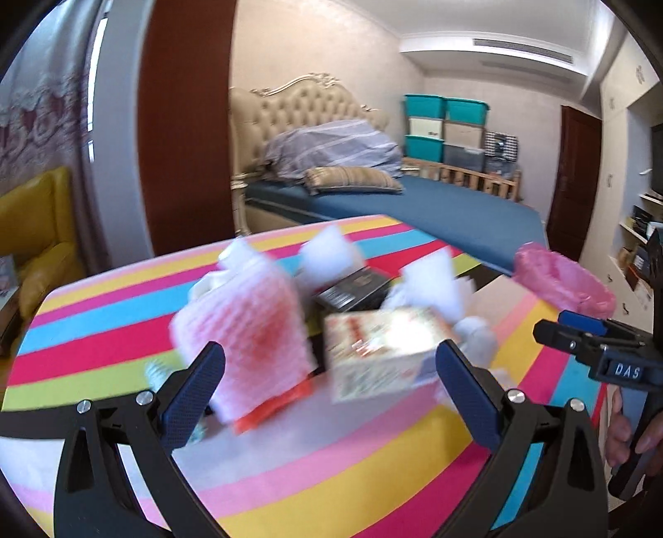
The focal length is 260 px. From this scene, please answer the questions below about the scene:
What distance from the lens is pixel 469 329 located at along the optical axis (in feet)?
0.65

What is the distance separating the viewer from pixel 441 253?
221 millimetres

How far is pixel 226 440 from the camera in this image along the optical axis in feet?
0.49

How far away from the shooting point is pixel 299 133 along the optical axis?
1551mm

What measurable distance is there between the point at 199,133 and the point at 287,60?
1873mm

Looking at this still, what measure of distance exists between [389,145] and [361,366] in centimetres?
223.1

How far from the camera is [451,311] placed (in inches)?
8.63

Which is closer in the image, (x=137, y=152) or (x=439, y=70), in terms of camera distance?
(x=137, y=152)

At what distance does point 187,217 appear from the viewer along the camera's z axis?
62.3 centimetres

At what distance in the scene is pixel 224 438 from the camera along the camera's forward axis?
15.0cm

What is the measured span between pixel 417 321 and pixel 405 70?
13.672ft

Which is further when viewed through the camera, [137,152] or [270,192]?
[270,192]

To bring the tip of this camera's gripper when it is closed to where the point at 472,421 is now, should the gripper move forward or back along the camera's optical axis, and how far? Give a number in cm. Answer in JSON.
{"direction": "back", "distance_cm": 6.1}

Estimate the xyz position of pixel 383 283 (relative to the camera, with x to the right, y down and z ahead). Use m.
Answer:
(0.056, 0.011, 0.273)

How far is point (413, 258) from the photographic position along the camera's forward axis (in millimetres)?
419

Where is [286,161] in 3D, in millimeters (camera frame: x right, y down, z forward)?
(-296, -733, 1560)

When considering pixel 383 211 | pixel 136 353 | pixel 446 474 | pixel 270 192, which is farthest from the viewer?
pixel 270 192

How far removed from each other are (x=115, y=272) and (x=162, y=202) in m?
0.28

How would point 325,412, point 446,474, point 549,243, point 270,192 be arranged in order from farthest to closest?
point 549,243
point 270,192
point 325,412
point 446,474

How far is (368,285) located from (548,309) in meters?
0.30

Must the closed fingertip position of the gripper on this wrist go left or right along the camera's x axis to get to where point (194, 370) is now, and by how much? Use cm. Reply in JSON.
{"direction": "left", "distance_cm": 5.1}

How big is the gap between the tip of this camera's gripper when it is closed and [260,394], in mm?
71

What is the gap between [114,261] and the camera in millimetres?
1064

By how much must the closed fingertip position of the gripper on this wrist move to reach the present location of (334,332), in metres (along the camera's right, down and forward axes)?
(0.002, 0.010, 0.059)

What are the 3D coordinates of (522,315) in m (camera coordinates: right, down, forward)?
(0.266, 0.059, 0.281)

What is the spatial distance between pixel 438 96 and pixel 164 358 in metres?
3.74

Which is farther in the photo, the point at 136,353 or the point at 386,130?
the point at 386,130
